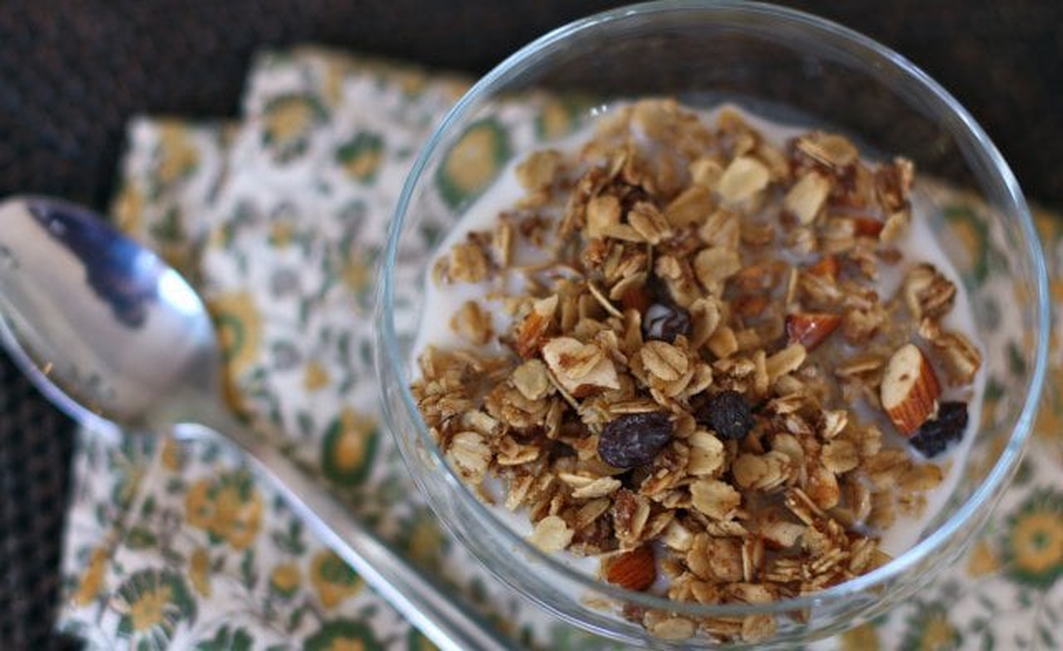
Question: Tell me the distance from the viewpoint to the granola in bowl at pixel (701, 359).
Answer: ~30.7 cm

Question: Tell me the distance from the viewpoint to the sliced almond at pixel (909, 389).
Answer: ~30.7 cm

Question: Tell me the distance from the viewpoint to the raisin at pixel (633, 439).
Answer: ~29.4 cm

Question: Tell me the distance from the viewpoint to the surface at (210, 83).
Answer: ~39.6 cm

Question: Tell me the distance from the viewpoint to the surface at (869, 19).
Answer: ~39.5 cm

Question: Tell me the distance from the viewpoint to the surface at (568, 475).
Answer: ~29.9 cm

